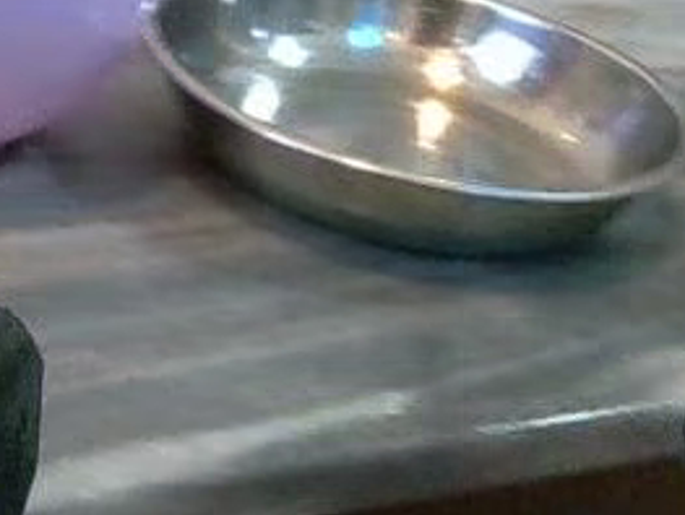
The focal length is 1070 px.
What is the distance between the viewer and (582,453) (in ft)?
0.754

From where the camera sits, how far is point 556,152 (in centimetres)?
31.9

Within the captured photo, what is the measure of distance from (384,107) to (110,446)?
162mm

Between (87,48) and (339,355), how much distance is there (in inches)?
3.51

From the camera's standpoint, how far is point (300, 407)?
0.204m

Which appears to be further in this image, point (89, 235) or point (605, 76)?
point (605, 76)

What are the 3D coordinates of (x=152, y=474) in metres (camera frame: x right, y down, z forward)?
(-0.034, 0.039, 0.187)

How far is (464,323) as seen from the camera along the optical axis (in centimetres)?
24.1

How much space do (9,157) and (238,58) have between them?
7.7 cm

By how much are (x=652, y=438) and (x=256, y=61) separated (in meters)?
0.155

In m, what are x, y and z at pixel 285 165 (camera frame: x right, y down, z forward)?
(-0.014, -0.022, 0.255)

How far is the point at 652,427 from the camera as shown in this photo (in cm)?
23.4

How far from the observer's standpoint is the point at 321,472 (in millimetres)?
202

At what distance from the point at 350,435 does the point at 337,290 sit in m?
0.046

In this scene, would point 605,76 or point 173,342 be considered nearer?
point 173,342

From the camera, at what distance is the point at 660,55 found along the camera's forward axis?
1.374 feet

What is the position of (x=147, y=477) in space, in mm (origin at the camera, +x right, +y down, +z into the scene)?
(-35, 39, 186)

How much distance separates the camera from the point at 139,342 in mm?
211

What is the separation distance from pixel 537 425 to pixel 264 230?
0.265 feet

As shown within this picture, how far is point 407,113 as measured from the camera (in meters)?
0.317
